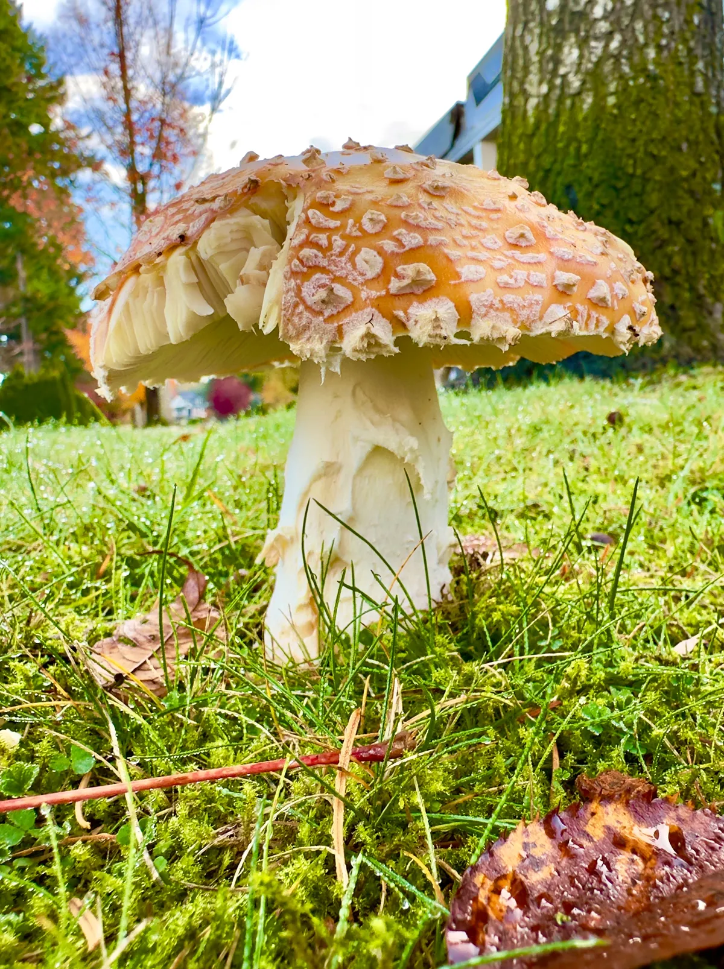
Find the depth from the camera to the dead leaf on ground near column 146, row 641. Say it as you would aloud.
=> Twenty-four centimetres
